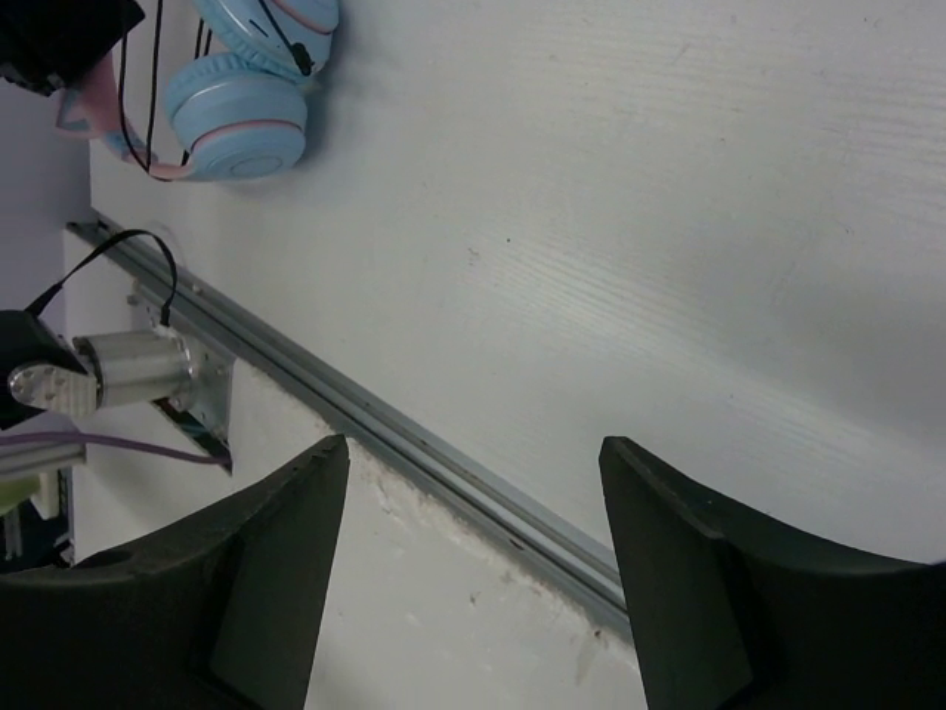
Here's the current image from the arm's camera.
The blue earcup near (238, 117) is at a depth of 33.8 centimetres.
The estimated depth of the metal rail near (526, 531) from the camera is 32.9 centimetres.
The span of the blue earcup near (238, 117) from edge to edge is 8.0 centimetres.
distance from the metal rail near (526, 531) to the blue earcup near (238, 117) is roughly 29.2 centimetres
